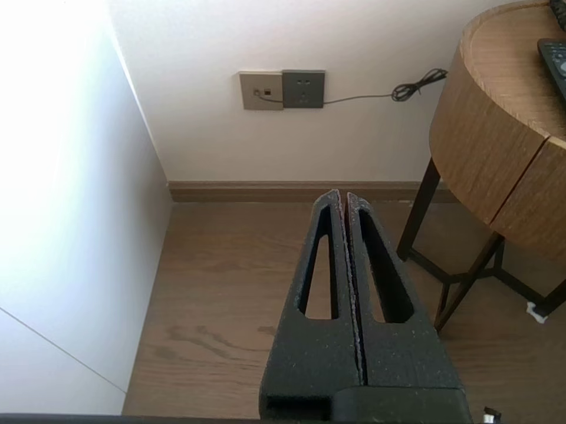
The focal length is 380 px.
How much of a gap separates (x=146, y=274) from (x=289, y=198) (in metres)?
0.424

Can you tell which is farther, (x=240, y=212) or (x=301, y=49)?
(x=240, y=212)

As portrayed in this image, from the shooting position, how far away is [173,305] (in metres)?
0.928

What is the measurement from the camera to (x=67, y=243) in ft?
2.025

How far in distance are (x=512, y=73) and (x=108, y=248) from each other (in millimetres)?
716

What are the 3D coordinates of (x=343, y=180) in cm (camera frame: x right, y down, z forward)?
(16.7, -8.7, 105.2)

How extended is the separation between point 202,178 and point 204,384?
51.7cm

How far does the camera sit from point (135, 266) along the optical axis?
0.873 m

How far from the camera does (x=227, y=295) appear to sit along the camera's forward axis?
93.8 cm

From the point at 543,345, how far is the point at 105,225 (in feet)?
3.106

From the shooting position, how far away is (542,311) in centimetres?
83.8

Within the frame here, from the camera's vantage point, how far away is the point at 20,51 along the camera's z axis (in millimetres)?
504

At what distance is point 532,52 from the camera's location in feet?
1.596

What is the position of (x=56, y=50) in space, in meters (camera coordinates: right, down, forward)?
(-0.322, -0.231, 0.576)

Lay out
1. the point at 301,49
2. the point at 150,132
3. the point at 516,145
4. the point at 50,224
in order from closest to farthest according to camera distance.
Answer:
1. the point at 516,145
2. the point at 50,224
3. the point at 301,49
4. the point at 150,132

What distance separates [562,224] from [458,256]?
56.4cm

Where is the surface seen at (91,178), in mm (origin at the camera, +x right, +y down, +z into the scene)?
(-325, -57, 682)

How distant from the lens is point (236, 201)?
111.8cm

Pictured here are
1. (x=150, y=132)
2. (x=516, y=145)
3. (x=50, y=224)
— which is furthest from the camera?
(x=150, y=132)

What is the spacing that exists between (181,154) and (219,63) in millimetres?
291

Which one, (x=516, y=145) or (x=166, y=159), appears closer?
(x=516, y=145)

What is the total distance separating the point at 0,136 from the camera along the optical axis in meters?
0.476

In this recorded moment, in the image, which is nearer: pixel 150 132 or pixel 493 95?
pixel 493 95
